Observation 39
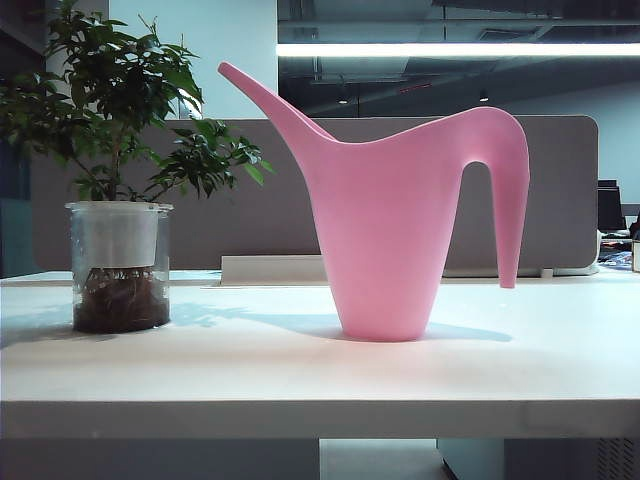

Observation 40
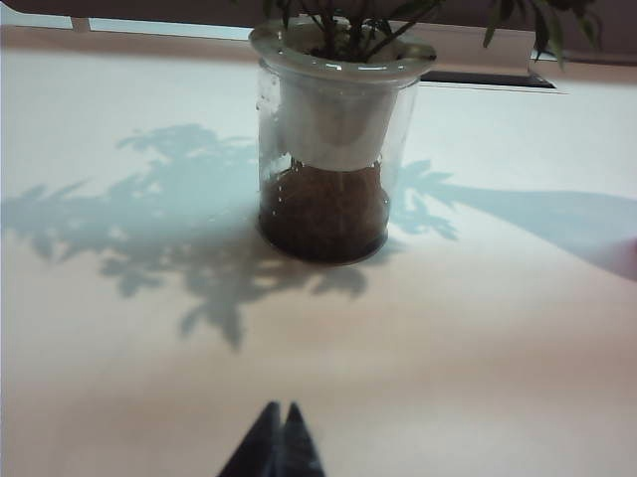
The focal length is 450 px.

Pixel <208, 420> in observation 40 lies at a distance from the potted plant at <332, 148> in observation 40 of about 167 millimeters.
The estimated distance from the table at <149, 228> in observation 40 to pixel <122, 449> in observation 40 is 168 millimeters.
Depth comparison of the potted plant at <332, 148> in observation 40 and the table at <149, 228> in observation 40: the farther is the table.
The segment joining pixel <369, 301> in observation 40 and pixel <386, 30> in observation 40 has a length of 171 millimeters.
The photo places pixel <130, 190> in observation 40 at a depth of 370 millimeters.
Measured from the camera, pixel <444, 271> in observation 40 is 328 millimeters away.
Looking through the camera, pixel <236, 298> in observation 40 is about 288 millimeters away.
